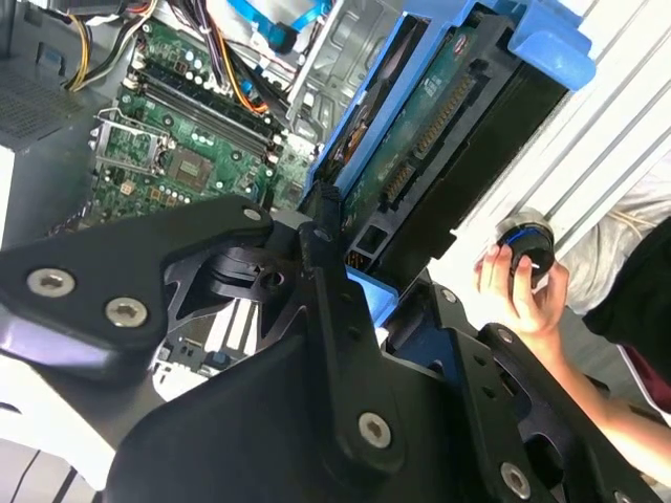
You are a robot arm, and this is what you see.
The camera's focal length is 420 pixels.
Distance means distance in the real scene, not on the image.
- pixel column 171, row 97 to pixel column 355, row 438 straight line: 415mm
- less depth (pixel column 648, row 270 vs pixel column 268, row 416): Pixel column 268, row 416
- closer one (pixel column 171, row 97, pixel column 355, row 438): Pixel column 355, row 438
